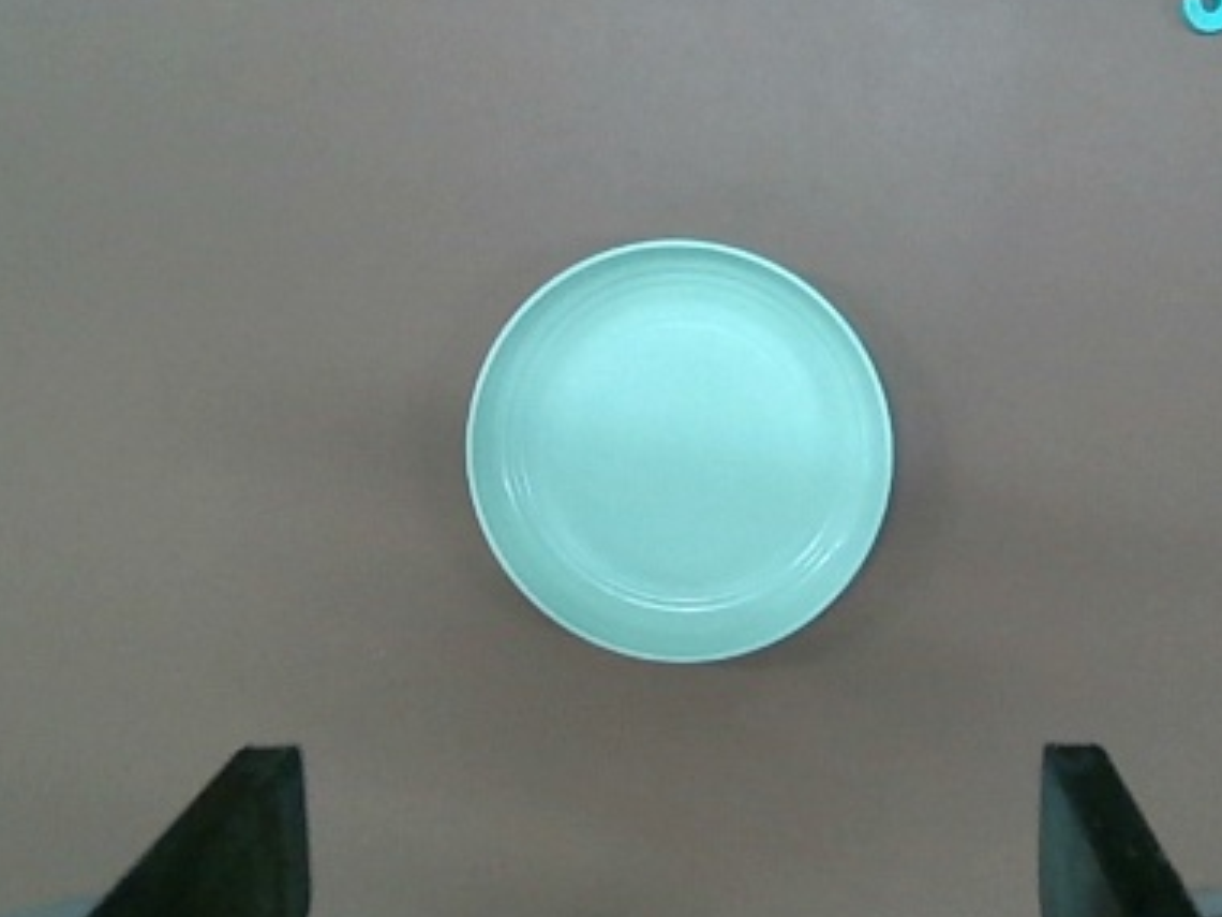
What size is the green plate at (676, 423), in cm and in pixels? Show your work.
Physical size ≈ 19.8 cm
Edges: (467, 452), (892, 452)
Apparent size = 892 - 467 = 425 px
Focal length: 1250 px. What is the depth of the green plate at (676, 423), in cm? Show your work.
Distance = focal length * physical size / apparent size = 1250 * 19.8 / 425 = 58.2 cm
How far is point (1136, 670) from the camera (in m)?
0.600
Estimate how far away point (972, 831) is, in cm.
60.9
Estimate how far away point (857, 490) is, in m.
0.586
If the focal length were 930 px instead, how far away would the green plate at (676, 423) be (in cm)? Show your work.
Distance = focal length * physical size / apparent size = 930 * 19.8 / 425 = 43.3 cm
